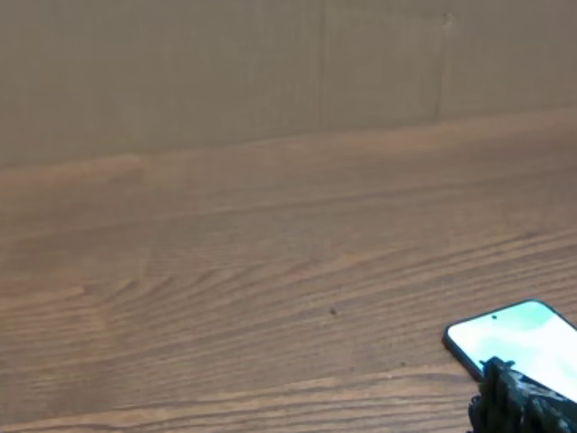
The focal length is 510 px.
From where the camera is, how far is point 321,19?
570 mm

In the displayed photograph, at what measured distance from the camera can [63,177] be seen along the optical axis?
553mm

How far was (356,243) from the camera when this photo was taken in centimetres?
42.7

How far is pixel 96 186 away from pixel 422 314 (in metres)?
0.357

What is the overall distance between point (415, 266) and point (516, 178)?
0.605 feet

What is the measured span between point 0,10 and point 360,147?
16.23 inches

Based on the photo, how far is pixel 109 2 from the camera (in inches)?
20.34

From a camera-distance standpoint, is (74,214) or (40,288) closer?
(40,288)

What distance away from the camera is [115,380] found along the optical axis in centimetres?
30.7

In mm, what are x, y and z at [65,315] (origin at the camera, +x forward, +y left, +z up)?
(357, 162, -72)

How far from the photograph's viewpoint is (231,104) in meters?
0.598

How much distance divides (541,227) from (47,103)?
512 mm

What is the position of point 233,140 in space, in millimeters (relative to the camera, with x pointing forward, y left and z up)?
(620, 68, 92)

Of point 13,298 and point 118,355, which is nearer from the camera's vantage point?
point 118,355

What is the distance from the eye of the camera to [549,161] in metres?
0.545

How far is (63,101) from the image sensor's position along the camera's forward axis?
558 millimetres

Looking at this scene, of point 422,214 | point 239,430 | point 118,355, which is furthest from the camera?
point 422,214

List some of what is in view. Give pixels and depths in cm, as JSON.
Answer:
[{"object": "brown wall", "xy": [209, 35], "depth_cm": 55.4}]
